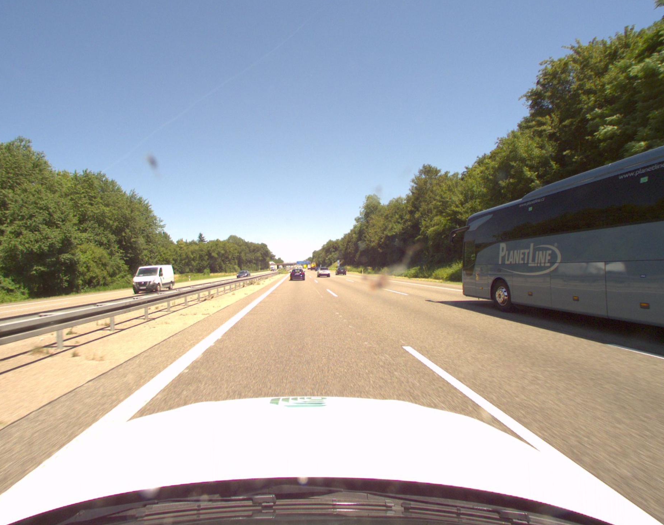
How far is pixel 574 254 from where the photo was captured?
8907mm

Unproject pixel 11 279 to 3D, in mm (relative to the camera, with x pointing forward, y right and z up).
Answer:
(30909, -31520, -1622)

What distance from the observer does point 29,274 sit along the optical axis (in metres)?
31.6

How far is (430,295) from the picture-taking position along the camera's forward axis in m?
19.1

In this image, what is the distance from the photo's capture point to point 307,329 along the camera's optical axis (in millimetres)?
8847

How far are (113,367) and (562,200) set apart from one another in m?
10.5

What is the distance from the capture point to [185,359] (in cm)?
583

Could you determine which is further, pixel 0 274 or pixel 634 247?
pixel 0 274

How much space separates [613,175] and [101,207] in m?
53.2

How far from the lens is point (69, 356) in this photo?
19.6ft

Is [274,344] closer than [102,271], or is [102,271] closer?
[274,344]

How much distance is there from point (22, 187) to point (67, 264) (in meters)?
9.00

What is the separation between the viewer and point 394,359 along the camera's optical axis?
602 cm

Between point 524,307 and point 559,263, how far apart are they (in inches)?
74.8

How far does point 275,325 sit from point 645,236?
7962mm

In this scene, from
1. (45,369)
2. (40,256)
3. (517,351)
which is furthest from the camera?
(40,256)

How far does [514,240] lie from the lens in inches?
438

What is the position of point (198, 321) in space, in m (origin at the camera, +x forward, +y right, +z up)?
(10.16, -4.07, -1.76)

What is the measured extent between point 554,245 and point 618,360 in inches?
164

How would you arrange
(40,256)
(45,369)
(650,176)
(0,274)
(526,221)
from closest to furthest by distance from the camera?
(45,369) < (650,176) < (526,221) < (0,274) < (40,256)

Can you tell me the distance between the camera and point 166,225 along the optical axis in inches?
2690

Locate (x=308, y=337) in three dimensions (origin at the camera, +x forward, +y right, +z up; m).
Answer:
(7.76, -0.57, -1.65)

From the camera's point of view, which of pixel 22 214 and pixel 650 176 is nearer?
pixel 650 176
